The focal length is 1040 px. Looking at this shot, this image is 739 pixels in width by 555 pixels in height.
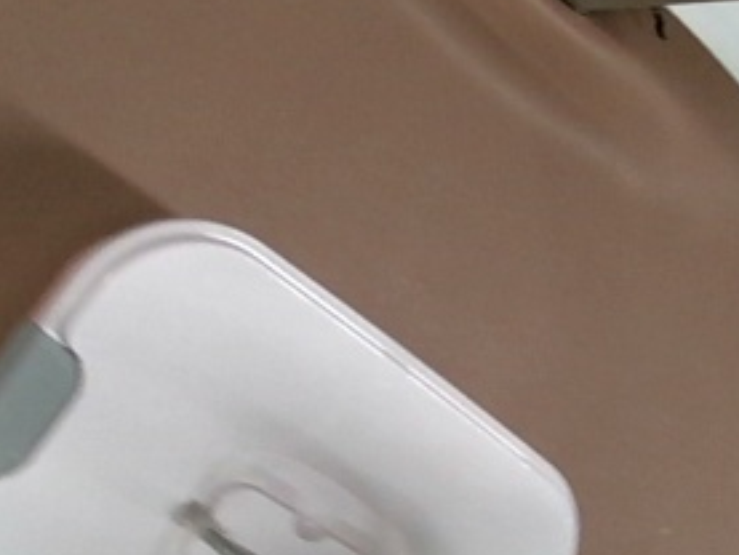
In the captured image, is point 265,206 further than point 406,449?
Yes

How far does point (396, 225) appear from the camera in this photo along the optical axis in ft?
2.178

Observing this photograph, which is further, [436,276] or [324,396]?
[436,276]

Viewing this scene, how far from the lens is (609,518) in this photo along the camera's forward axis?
778 mm

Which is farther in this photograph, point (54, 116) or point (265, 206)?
point (265, 206)

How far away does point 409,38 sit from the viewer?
25.41 inches

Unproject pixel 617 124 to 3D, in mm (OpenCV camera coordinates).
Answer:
(169, -105, 711)

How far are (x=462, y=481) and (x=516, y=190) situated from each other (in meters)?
0.231

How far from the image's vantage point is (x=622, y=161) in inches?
28.40

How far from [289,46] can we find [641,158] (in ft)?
0.877

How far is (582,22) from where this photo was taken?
67.5 cm

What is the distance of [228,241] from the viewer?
466 millimetres

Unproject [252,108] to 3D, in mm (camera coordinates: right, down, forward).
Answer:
(-70, -101, 614)

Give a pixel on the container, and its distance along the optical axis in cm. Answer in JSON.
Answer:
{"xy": [126, 406], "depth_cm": 45.6}

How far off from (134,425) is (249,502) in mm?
71

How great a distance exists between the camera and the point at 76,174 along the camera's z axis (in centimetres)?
58.0

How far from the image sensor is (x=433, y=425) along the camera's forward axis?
1.730 ft

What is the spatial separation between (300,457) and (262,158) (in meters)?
0.203
